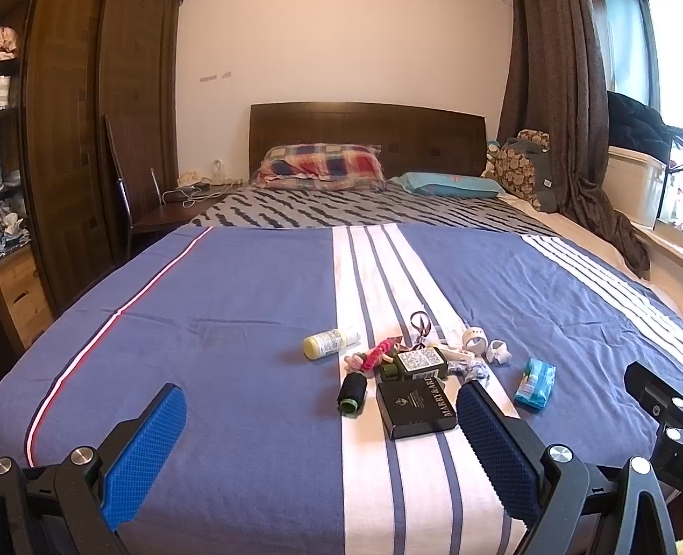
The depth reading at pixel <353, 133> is 188 cm.
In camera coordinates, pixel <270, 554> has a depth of 21 cm.
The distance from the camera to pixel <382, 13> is 163 cm.
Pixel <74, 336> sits 41 cm from the camera.
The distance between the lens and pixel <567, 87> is 116 cm.
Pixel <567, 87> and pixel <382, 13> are 122 cm apart.
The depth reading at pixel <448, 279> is 66 cm.
